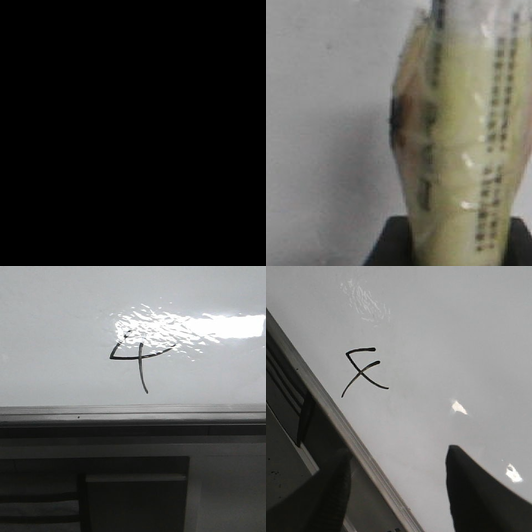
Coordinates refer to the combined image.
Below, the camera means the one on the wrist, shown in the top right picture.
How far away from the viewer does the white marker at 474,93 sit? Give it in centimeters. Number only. 8.3
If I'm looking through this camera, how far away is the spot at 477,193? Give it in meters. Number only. 0.089
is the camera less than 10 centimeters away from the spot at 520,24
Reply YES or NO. YES
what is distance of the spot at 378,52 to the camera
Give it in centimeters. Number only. 16.1
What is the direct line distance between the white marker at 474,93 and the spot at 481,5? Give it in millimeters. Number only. 12
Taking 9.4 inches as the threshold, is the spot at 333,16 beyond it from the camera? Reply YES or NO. NO
